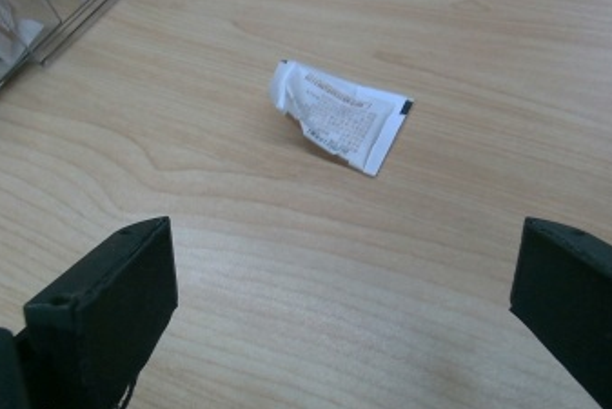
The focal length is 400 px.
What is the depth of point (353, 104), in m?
0.190
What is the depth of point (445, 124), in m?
0.184
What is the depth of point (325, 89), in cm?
19.1
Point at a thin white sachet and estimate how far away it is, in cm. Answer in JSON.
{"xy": [349, 113], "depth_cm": 18.4}
